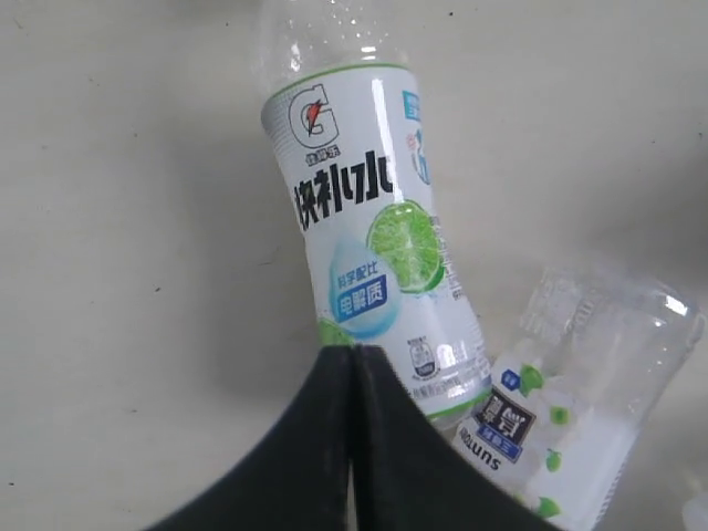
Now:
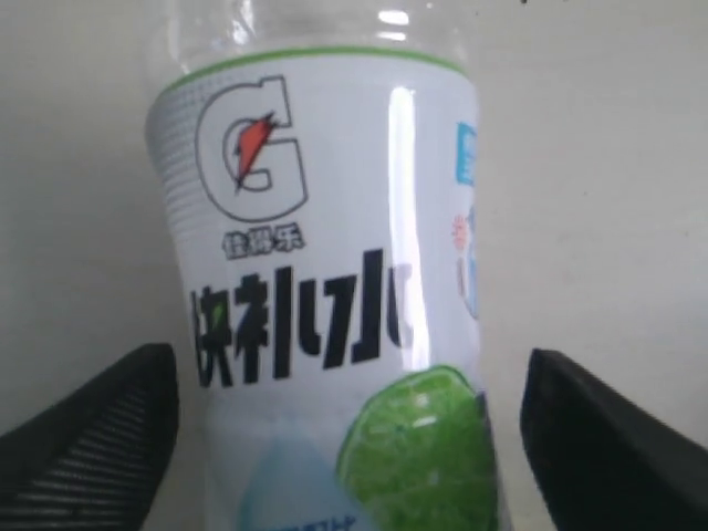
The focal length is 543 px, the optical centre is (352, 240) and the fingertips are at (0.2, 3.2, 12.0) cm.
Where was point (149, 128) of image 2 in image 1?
[263, 118]
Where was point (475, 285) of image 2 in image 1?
[425, 168]
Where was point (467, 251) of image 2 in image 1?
[417, 151]
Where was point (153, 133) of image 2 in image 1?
[265, 119]
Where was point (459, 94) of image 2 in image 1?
[404, 78]
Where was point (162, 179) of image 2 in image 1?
[273, 140]
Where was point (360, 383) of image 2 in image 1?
[372, 208]
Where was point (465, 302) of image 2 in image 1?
[418, 174]
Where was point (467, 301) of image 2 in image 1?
[419, 173]
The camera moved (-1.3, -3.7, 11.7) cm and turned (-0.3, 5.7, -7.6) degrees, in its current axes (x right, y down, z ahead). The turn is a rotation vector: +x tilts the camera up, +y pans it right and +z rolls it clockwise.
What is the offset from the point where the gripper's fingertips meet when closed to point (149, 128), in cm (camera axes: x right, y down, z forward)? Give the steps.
Match in image 1: (263, 118)
Lens distortion: small
With the camera's turn undone = (263, 118) rotated by (0.3, -5.7, 7.6) degrees = (224, 98)
Parallax in x = 224 - 149 = 75 px
Pixels from centre = 224 - 352 = -128 px
Depth = (focal length * move right - pixels from centre * move ahead) / parallax = (543 * (-1.3) - (-128) * 11.7) / 75 = (-705.9 - (-1497.6)) / 75 = 791.7 / 75 = 10.6 cm
Right of the camera = (x - centre x) * depth / focal length = (149 - 352) * 10.6 / 543 = -4.0 cm
Down from the camera = (y - centre y) * depth / focal length = (128 - 240) * 10.6 / 543 = -2.2 cm
From the fingertips = (right, down, depth) - fingertips = (-4.0, -2.2, 10.6) - (0.2, 3.2, 12.0) = (-4.2, -5.4, -1.4) cm
Would closing now pinch that exact spot? no
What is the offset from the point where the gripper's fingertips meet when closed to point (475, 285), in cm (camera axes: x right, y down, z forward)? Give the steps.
Match in image 1: (425, 168)
Lens distortion: small
With the camera's turn undone = (425, 168) rotated by (0.3, -5.7, 7.6) degrees = (380, 172)
Parallax in y = 172 - 285 = -113 px
Pixels from centre = 172 - 240 = -68 px
Depth = (focal length * move down - pixels from centre * move ahead) / parallax = (543 * (-3.7) - (-68) * 11.7) / (-113) = (-2009.1 - (-795.6)) / (-113) = -1213.5 / (-113) = 10.7 cm
Right of the camera = (x - centre x) * depth / focal length = (475 - 352) * 10.7 / 543 = 2.4 cm
Down from the camera = (y - centre y) * depth / focal length = (285 - 240) * 10.7 / 543 = 0.9 cm
From the fingertips = (right, down, depth) - fingertips = (2.4, 0.9, 10.7) - (0.2, 3.2, 12.0) = (2.2, -2.3, -1.3) cm
Would closing now pinch that exact spot? no
